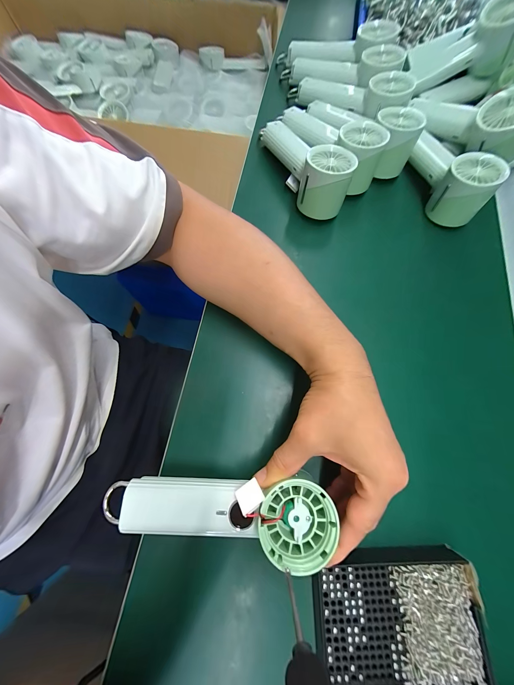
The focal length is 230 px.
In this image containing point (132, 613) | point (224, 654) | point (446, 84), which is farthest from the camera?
point (446, 84)

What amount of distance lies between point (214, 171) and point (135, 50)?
1.474ft

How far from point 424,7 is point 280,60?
268 millimetres

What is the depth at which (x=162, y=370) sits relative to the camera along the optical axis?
1.385 feet

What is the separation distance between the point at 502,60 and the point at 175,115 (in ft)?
1.96

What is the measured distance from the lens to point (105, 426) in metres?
0.37

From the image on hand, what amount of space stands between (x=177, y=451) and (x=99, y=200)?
24.1 centimetres

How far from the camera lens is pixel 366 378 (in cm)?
18.4

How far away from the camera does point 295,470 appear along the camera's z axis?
0.615 ft

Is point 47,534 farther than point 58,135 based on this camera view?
Yes

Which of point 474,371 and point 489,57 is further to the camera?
point 489,57

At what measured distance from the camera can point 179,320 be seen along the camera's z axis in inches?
43.51

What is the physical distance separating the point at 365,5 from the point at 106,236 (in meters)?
0.66

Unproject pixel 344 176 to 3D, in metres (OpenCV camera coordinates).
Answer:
(0.103, -0.196, 0.270)

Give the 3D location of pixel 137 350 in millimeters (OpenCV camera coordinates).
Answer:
(-221, 15, 422)

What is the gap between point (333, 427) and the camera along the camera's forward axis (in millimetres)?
175

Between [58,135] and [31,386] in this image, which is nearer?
[58,135]

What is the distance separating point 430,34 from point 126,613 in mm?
937

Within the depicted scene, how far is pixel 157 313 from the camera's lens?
1.08 meters

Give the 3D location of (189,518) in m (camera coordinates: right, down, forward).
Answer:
(-0.056, 0.145, 0.189)

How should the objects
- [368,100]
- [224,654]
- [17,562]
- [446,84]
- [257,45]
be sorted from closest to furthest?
1. [224,654]
2. [17,562]
3. [368,100]
4. [446,84]
5. [257,45]

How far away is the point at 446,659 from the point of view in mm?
186

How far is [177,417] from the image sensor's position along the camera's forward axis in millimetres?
253
